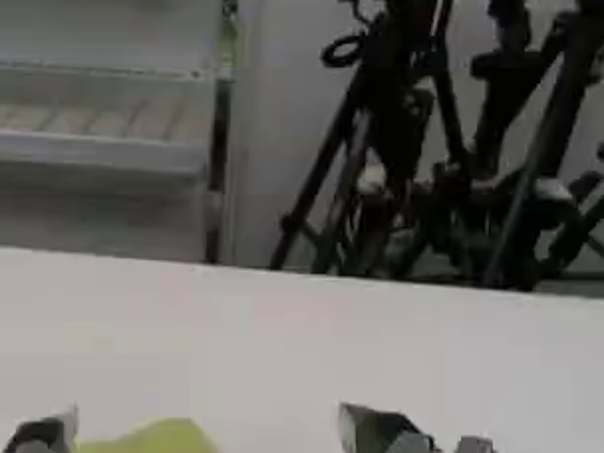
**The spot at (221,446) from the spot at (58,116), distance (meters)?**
~0.753 m

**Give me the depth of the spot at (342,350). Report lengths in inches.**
~14.3 in

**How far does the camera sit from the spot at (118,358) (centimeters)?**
~32.9 cm

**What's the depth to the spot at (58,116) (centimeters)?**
~91.8 cm

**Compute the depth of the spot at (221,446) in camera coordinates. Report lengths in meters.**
~0.282 m

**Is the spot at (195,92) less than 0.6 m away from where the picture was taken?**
No

